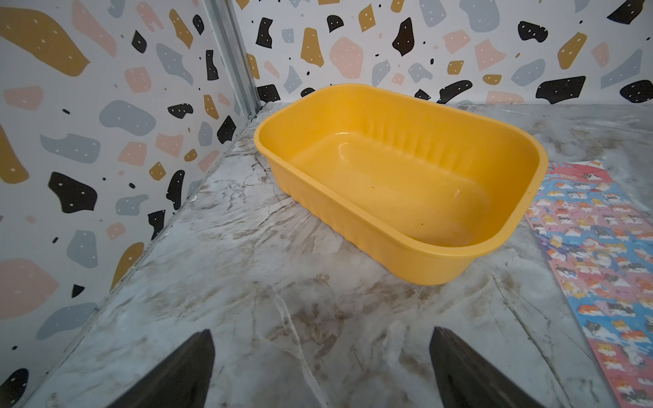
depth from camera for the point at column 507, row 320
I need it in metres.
0.161m.

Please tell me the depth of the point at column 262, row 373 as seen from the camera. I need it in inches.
6.2in.

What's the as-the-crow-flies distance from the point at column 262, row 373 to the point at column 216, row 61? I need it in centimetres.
43.4cm.

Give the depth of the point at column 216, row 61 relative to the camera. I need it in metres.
0.385m.

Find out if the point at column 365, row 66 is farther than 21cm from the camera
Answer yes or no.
Yes.

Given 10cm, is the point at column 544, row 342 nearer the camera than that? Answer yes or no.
No.

